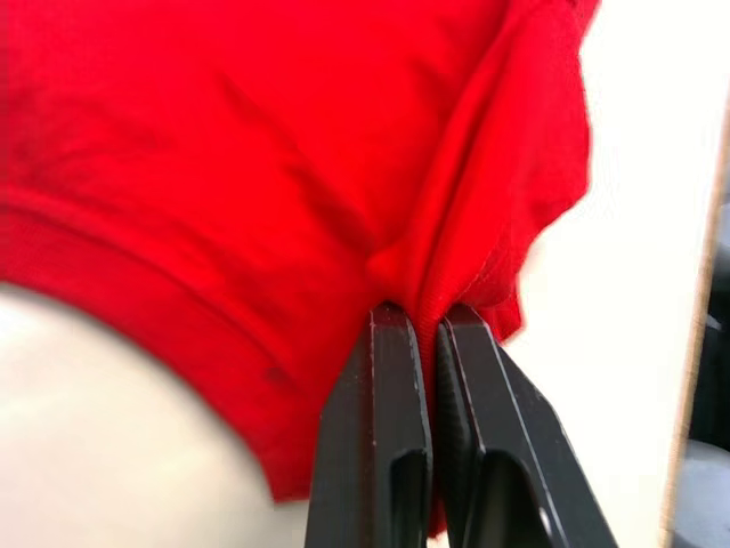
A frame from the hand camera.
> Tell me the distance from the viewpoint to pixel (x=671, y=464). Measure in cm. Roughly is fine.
14
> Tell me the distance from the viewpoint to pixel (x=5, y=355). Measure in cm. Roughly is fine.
10
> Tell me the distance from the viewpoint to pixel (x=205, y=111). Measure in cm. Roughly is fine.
13
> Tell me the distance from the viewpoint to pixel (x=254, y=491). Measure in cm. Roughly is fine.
11
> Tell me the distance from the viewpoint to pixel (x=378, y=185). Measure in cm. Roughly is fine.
13
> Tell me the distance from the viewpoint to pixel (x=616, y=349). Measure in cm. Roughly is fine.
15
